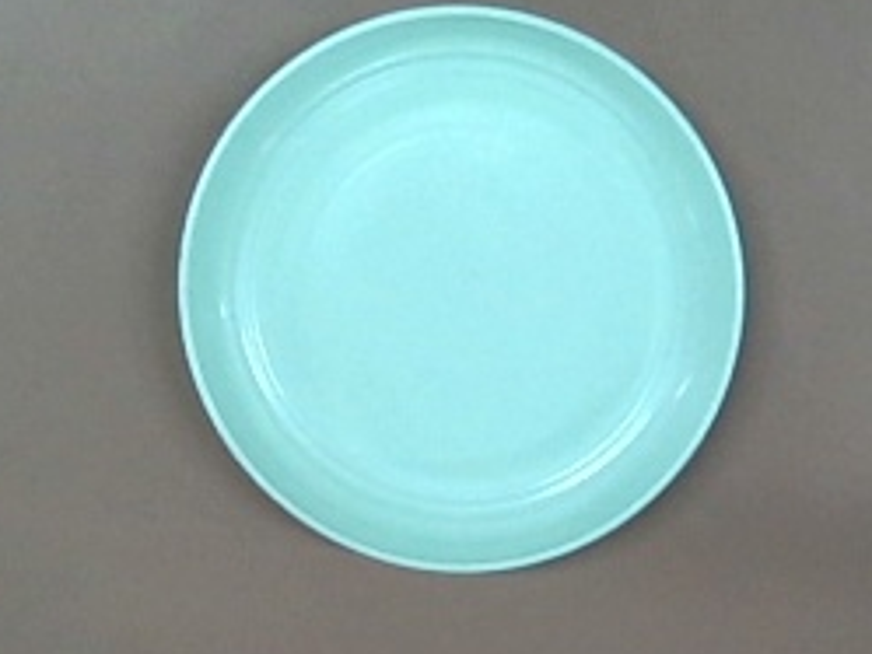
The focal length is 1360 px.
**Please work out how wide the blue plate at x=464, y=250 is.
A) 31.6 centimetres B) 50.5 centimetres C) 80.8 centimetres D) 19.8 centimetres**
D

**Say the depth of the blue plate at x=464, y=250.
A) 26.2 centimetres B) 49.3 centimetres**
B

